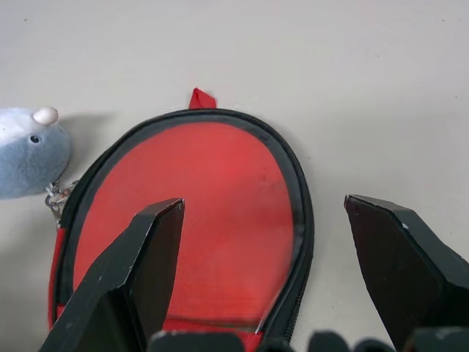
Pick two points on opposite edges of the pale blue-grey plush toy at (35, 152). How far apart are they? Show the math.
Physical size ~ 6.2 cm
Endpoints: (35, 111), (35, 193)
Size in the image = 193 - 111 = 82 px
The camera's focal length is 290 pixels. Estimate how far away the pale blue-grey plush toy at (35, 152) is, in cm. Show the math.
Distance from the camera = focal length * physical size / size in the image = 290 * 6.2 / 82 = 21.9 cm
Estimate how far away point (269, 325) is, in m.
0.153
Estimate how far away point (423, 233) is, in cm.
6.9
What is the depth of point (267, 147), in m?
0.202
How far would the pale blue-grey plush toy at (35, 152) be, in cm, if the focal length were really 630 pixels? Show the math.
Distance from the camera = focal length * physical size / size in the image = 630 * 6.2 / 82 = 47.6 cm
